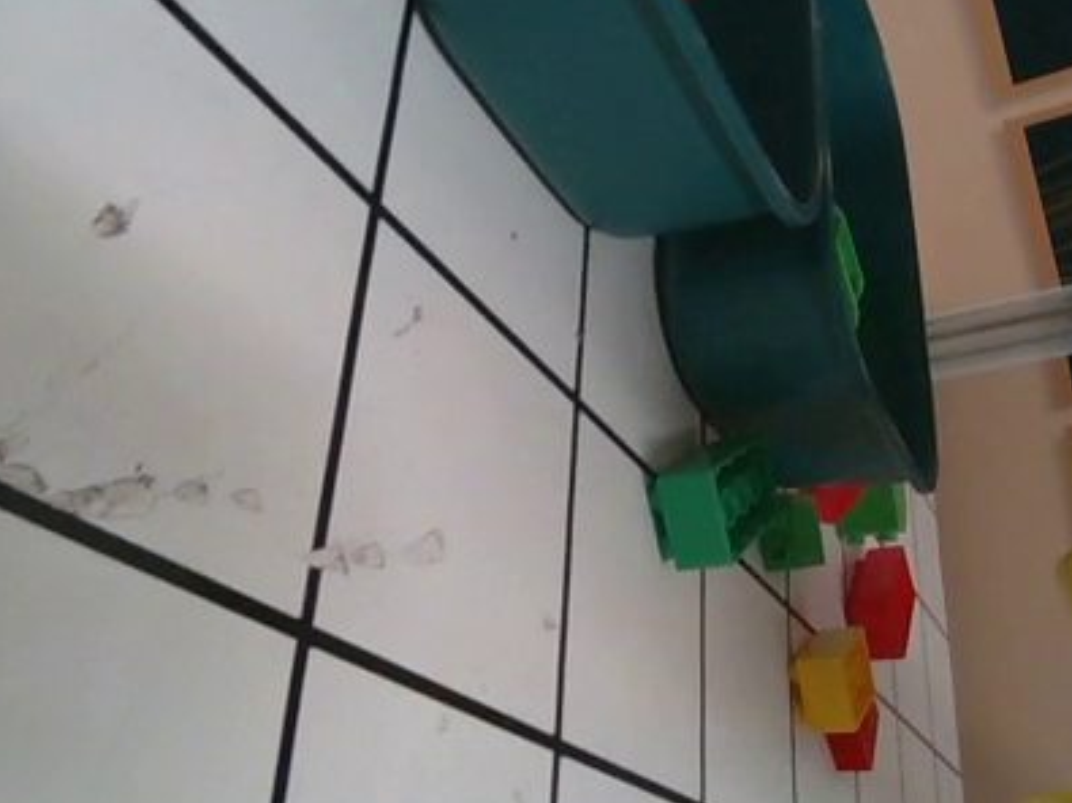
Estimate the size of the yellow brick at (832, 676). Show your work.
Physical size ≈ 4.4 cm
Endpoints: (824, 633), (844, 735)
Size in pixels = sqrt((844 - 824)^2 + (735 - 633)^2) = 104 px
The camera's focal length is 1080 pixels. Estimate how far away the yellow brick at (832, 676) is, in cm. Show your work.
Depth = focal length * physical size / size in pixels = 1080 * 4.4 / 104 = 45.7 cm
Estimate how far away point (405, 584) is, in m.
0.230
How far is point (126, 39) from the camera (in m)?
0.186
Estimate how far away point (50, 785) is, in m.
0.150
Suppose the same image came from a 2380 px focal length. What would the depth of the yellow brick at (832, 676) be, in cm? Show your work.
Depth = focal length * physical size / size in pixels = 2380 * 4.4 / 104 = 100.7 cm
